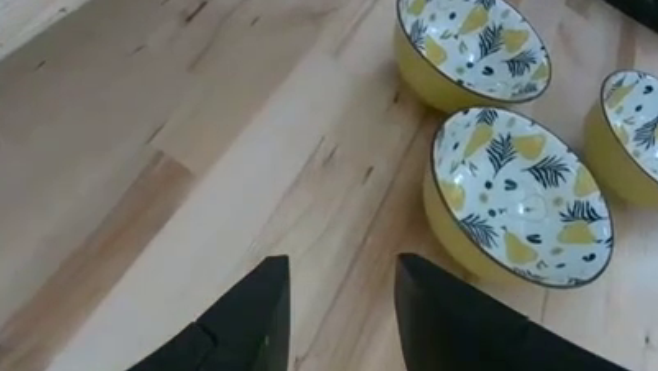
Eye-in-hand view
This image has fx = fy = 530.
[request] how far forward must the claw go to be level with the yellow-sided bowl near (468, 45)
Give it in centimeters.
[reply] 34.1 centimeters
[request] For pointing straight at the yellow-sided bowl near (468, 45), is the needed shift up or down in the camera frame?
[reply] up
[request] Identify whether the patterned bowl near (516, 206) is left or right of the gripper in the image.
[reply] right
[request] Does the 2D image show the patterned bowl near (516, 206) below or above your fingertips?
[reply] above
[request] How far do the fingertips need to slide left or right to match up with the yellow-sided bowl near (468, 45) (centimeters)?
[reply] right: 12.4 centimeters
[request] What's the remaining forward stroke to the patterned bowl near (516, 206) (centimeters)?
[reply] 23.4 centimeters
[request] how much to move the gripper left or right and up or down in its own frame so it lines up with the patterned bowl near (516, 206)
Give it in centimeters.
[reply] right: 13.4 centimeters, then down: 7.7 centimeters
